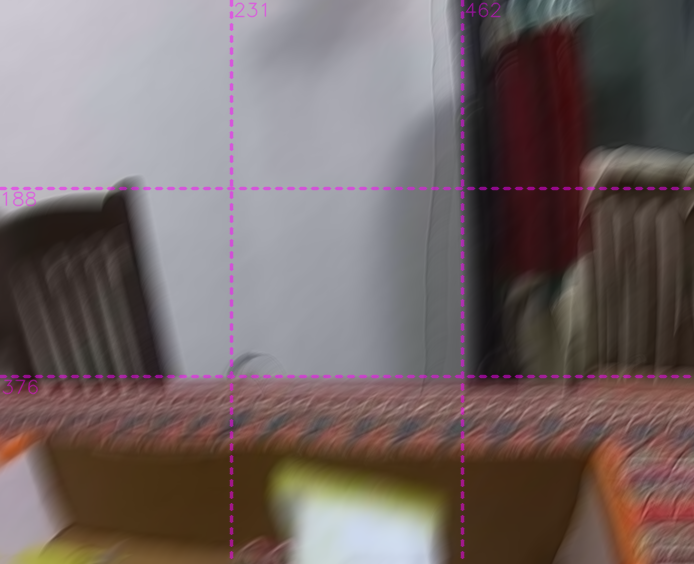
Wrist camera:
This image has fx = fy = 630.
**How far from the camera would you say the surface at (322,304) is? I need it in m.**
1.90

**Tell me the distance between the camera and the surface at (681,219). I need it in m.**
1.36

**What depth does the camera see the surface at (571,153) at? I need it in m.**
1.31

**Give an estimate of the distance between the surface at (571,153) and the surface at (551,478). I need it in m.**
1.18

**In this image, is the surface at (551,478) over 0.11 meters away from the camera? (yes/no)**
yes

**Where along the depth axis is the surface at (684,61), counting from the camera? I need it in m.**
1.66

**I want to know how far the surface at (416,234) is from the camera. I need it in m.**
1.84

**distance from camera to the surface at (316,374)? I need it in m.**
1.94

